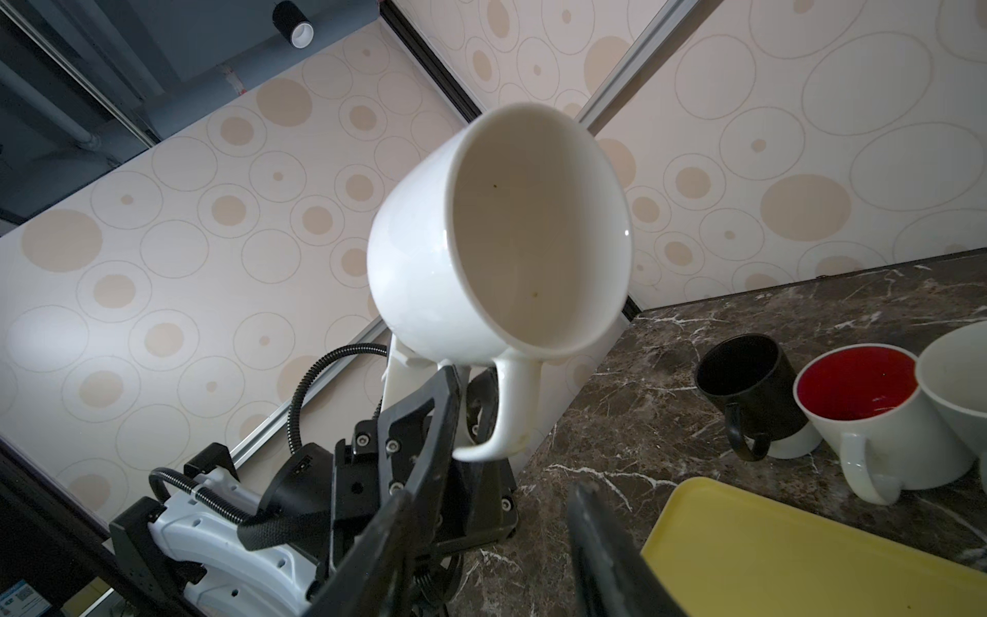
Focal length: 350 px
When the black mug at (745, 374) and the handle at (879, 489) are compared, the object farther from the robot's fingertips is the black mug.
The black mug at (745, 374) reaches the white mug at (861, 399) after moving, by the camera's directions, 0.046 metres right, 0.007 metres down and 0.086 metres back.
